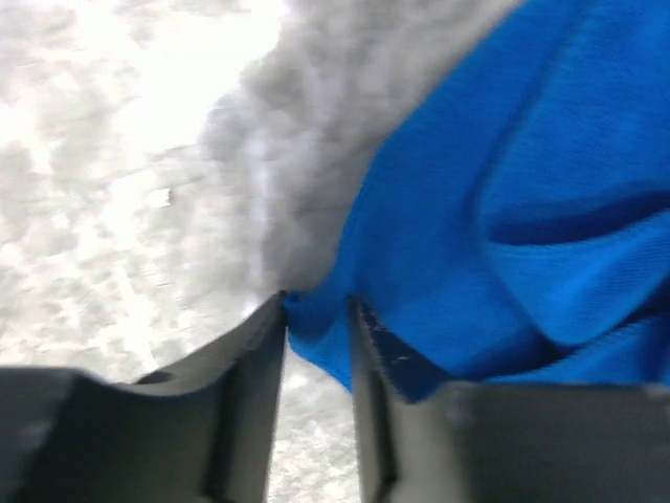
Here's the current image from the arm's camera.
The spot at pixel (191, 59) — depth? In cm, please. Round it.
11
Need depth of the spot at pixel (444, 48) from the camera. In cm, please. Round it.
11
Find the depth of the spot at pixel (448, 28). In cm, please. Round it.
11
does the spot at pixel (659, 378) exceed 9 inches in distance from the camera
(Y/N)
N
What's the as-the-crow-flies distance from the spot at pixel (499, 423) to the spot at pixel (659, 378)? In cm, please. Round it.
17
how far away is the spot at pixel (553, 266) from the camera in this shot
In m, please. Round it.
0.13
